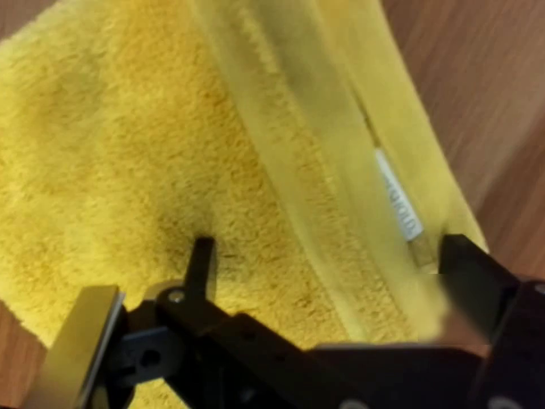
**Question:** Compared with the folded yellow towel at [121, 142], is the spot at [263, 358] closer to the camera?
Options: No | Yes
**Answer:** Yes

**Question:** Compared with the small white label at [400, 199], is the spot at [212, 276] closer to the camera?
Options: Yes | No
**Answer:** Yes

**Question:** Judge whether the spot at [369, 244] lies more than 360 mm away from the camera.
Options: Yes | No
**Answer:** No

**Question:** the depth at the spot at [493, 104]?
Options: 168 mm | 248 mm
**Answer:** 168 mm

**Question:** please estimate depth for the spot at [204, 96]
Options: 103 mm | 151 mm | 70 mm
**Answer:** 151 mm

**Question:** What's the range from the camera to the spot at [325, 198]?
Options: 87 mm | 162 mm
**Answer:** 162 mm

